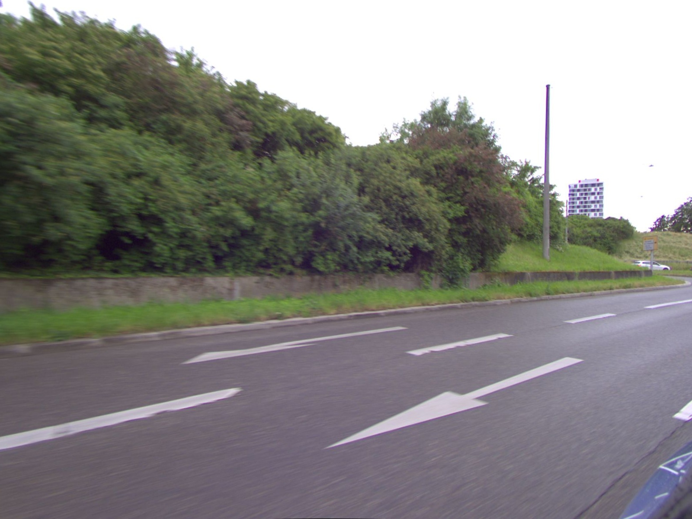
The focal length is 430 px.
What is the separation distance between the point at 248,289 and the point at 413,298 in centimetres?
461

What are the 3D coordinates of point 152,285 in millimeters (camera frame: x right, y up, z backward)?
(-4288, -563, -9377)

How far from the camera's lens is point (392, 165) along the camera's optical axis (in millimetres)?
15745

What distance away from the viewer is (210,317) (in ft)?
27.0

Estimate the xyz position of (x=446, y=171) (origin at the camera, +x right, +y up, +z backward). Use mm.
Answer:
(3896, 3278, -16830)

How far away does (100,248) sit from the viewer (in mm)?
10489

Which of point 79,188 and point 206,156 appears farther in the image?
point 206,156

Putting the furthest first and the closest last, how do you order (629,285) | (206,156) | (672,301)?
(629,285)
(672,301)
(206,156)

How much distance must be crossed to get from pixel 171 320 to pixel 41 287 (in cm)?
269

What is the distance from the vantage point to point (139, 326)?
735 centimetres

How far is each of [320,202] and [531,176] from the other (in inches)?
1051

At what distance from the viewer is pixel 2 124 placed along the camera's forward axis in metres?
6.66

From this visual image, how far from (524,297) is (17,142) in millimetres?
15006

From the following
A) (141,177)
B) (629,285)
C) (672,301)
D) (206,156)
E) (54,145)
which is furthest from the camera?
(629,285)

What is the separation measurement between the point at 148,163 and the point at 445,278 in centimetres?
1109

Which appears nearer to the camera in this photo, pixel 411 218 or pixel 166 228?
pixel 166 228

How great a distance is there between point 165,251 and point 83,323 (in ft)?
9.14

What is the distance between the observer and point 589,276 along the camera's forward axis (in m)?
24.3

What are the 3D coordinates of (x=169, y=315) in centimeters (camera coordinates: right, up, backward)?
(-328, -101, -788)

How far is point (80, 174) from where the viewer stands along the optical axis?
7.81 m

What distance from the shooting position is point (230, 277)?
35.0 ft

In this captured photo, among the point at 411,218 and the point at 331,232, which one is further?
the point at 411,218

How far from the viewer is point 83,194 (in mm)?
8291
